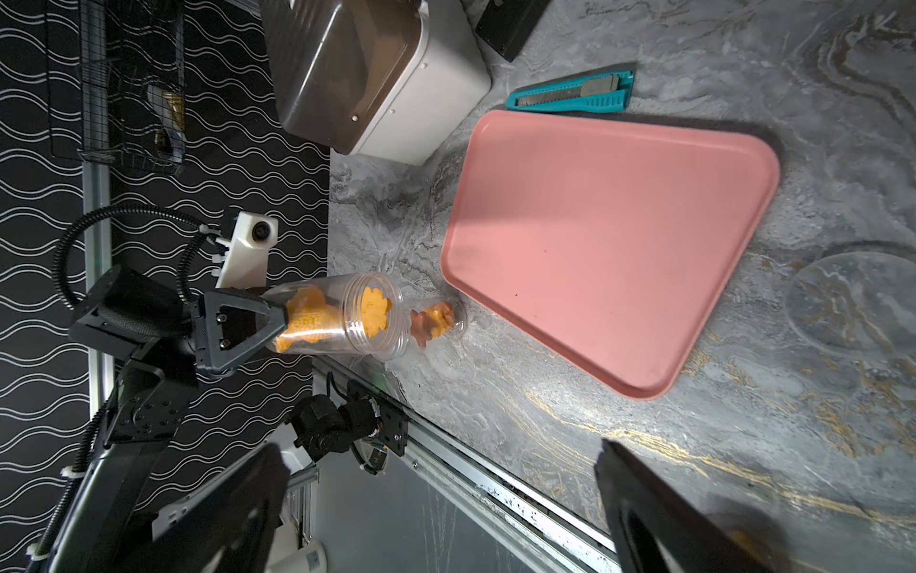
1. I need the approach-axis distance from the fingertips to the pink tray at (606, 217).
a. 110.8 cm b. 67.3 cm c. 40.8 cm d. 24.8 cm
d
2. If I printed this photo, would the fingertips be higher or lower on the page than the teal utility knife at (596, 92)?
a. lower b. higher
a
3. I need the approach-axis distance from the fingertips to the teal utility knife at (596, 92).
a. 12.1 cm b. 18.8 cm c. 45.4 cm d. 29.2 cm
d
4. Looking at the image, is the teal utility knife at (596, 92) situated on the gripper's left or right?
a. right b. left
a
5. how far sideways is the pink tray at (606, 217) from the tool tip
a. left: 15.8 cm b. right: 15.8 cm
b
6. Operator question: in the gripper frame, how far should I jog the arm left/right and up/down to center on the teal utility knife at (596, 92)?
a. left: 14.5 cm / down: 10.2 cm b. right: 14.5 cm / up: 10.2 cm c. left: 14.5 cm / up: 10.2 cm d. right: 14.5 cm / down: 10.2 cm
b
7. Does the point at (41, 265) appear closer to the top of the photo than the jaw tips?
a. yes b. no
a
